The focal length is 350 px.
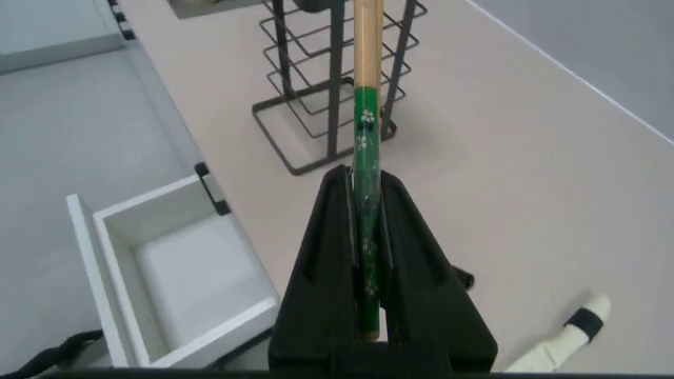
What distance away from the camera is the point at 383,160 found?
477 mm

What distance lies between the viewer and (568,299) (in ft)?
1.349

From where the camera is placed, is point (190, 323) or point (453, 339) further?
point (190, 323)

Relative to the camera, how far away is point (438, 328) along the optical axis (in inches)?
2.86

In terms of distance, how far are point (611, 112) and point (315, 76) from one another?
19.48 inches

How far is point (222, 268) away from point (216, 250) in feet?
0.160

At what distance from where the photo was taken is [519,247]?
44.2cm

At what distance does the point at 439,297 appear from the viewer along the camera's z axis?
7.9cm

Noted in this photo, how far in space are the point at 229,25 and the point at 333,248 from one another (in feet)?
1.986

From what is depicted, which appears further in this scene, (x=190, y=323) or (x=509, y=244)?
(x=190, y=323)

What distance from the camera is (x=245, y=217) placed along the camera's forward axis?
38.1 centimetres

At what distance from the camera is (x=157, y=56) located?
1.693ft

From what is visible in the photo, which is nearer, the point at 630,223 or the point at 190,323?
the point at 630,223

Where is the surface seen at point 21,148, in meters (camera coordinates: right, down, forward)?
(-1.205, -0.145, 1.320)

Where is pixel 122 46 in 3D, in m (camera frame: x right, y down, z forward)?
(-1.010, -0.663, 1.630)

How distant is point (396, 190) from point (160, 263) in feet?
2.518

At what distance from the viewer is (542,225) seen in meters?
0.472

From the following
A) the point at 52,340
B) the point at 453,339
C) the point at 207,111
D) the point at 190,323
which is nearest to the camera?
the point at 453,339

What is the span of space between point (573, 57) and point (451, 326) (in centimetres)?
70.6

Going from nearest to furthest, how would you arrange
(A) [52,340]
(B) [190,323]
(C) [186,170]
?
(B) [190,323] → (A) [52,340] → (C) [186,170]

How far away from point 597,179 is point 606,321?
22.4 cm

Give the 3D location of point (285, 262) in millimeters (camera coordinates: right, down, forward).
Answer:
(-52, 78, 359)

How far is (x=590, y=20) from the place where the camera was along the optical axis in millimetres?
564
